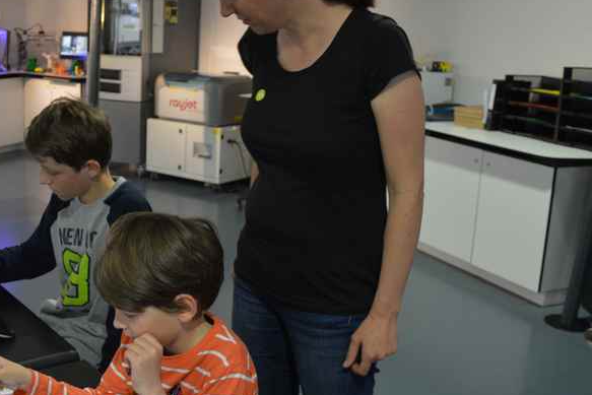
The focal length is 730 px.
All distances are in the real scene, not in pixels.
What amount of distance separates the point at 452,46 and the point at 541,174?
190cm

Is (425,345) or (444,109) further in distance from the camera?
(444,109)

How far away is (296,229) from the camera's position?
147cm

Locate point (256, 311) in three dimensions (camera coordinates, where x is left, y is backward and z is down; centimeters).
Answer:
(9, -160, 25)

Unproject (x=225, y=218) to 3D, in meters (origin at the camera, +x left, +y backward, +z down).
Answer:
(0.56, -5.79, 0.17)

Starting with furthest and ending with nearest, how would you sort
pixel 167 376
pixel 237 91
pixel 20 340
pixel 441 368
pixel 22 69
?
1. pixel 22 69
2. pixel 237 91
3. pixel 441 368
4. pixel 20 340
5. pixel 167 376

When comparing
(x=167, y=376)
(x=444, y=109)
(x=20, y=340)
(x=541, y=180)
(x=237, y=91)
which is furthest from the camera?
(x=237, y=91)

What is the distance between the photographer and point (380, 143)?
1394mm

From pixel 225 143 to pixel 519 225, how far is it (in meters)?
3.04

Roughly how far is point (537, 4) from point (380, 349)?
421 centimetres

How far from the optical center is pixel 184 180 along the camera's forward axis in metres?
7.11

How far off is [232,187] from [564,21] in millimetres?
3200

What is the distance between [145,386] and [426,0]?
5330 mm

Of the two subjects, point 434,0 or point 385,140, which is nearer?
point 385,140

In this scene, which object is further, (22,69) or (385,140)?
(22,69)

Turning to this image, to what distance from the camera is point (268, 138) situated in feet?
4.80

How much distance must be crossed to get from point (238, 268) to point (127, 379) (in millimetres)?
436

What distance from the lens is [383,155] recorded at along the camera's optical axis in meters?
1.40

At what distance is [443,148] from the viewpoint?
16.1 ft

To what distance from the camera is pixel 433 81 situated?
5557 mm

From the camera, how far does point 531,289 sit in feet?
14.0

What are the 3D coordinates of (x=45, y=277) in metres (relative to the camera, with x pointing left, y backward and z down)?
(1.44, -4.10, 0.46)

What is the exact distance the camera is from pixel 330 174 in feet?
4.65
